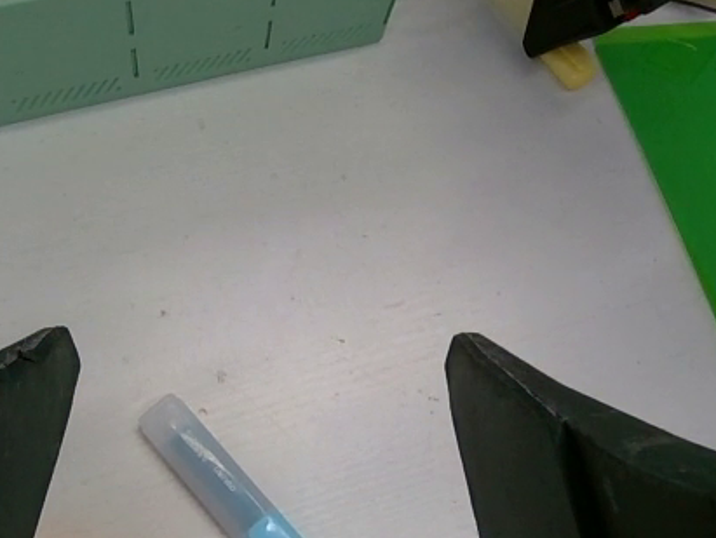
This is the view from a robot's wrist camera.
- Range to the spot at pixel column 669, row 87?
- The spot at pixel column 669, row 87 sits about 487 mm away.
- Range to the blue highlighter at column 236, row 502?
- The blue highlighter at column 236, row 502 sits about 309 mm away.
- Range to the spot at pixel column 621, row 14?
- The spot at pixel column 621, row 14 sits about 393 mm away.
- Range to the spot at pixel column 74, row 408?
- The spot at pixel column 74, row 408 sits about 320 mm away.
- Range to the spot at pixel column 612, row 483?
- The spot at pixel column 612, row 483 sits about 78 mm away.
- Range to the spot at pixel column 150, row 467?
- The spot at pixel column 150, row 467 sits about 318 mm away.
